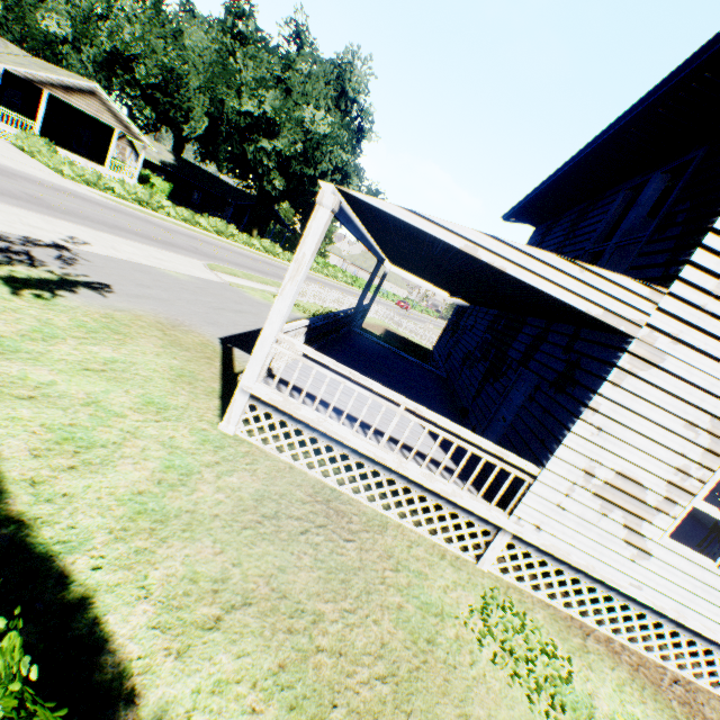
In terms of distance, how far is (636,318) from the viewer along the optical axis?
5129 millimetres

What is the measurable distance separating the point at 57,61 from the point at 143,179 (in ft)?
161

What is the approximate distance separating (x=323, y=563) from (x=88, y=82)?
126 ft

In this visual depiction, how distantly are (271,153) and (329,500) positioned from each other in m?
33.4

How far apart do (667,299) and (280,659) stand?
21.2 ft

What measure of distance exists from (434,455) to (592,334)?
3.61 meters

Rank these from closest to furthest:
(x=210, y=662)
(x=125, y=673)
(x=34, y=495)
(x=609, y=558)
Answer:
(x=125, y=673), (x=210, y=662), (x=34, y=495), (x=609, y=558)

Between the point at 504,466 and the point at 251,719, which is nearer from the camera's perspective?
the point at 251,719

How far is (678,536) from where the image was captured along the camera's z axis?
33.7 feet

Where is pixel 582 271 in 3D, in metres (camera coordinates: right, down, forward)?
(3.16, -1.25, 5.11)

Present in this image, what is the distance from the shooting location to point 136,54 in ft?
160

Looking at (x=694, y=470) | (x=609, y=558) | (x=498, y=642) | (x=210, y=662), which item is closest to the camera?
(x=210, y=662)

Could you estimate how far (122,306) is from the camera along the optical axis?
9141mm

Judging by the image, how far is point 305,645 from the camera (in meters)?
3.64

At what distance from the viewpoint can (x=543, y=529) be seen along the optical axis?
19.3 ft

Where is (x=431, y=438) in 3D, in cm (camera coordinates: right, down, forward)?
(160, 175, 808)

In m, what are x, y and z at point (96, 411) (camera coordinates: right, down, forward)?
(-3.88, 0.75, 5.29)

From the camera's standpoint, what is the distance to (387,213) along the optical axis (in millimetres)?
5348

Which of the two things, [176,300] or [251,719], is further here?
[176,300]

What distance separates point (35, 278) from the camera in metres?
8.30

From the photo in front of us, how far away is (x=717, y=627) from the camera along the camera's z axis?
5.78 m

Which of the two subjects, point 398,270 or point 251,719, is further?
point 398,270

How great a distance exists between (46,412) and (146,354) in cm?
279
